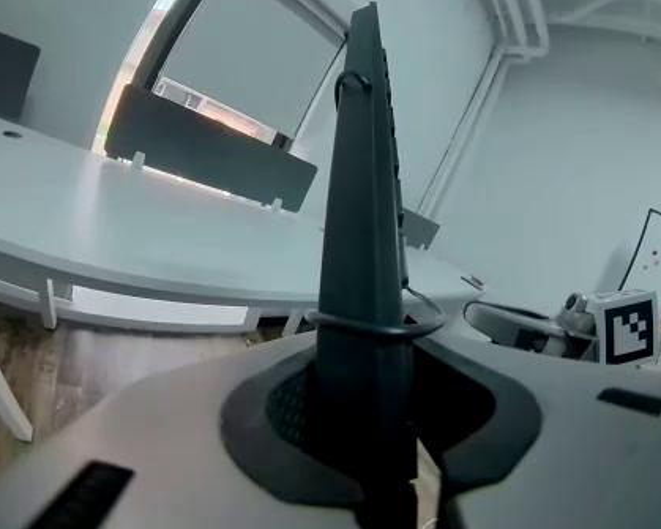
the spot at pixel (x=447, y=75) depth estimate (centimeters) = 112
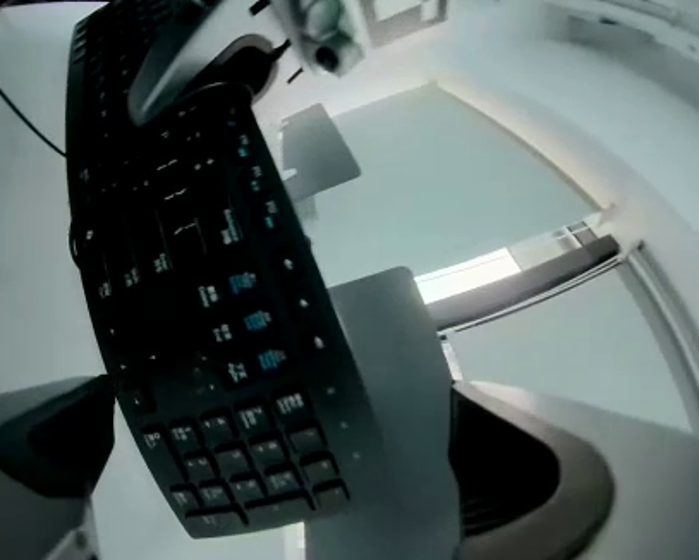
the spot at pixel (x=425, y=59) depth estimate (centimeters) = 127
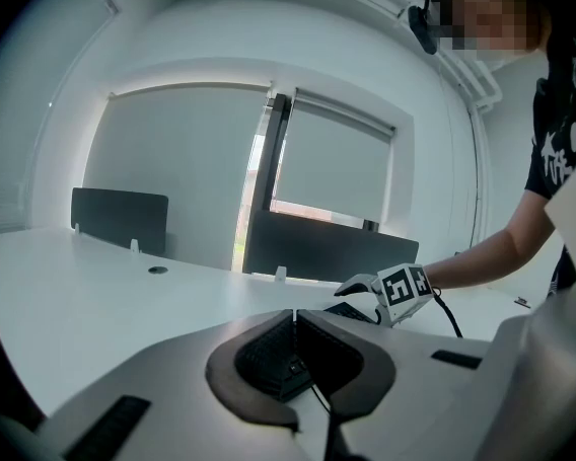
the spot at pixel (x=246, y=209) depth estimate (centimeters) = 80
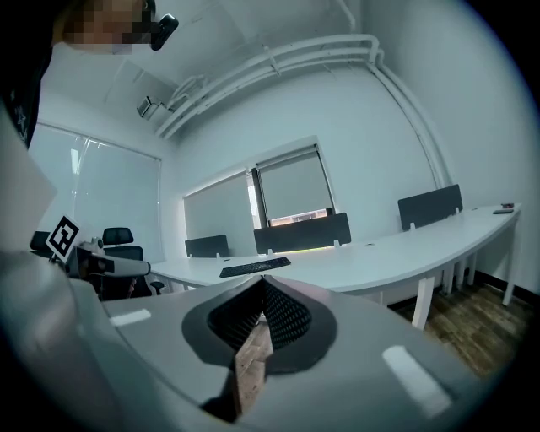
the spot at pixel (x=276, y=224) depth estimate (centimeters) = 140
